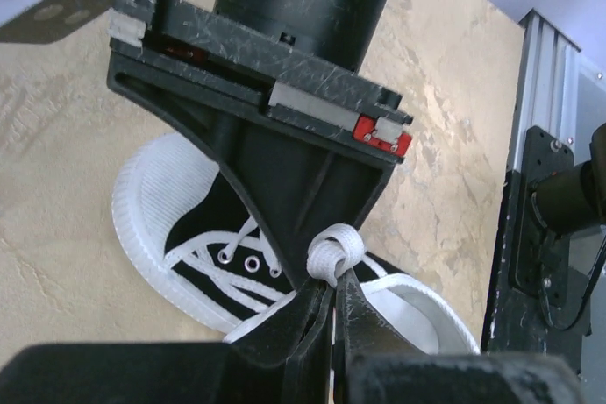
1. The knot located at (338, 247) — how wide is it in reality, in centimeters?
2.2 centimeters
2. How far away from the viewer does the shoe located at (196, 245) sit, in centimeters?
20.7 centimeters
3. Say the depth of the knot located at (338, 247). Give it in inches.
5.1 inches
